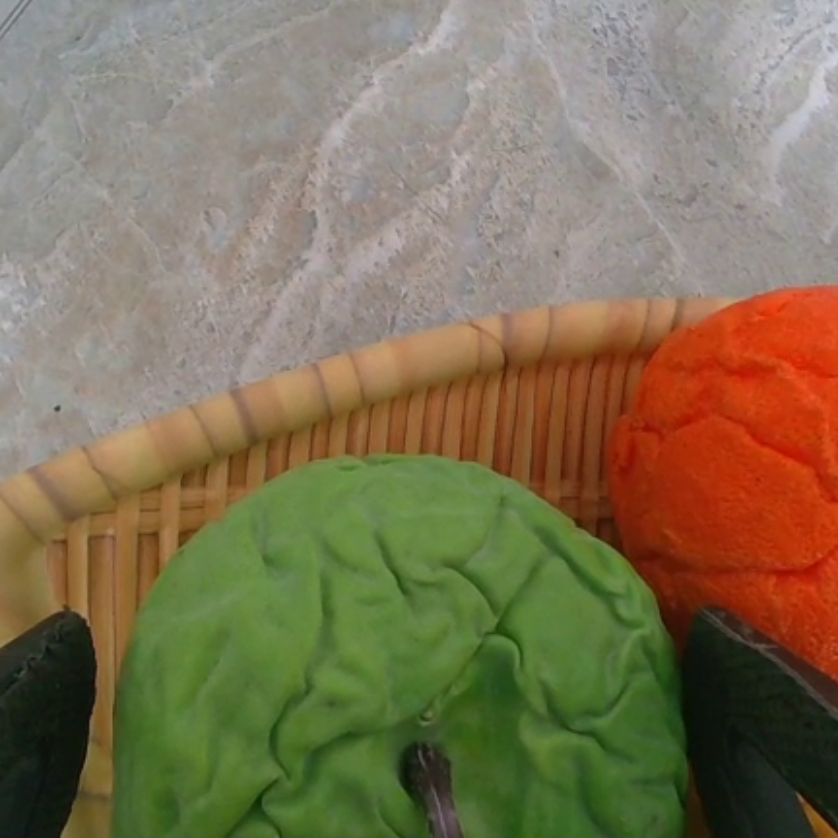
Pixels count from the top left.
1. Which direction of camera yaw, right or left, would take the rough orange fruit near (815, 483) farther from the middle of the image?
left
2. If the wrinkled green fruit near (398, 658) were pushed straight toward the rough orange fruit near (815, 483), which way would it move from the camera's view, left or right?
right
3. Taking image rows numbered from the top, is the row of the wrinkled green fruit near (398, 658) minus the row of the rough orange fruit near (815, 483) positive or negative?
positive
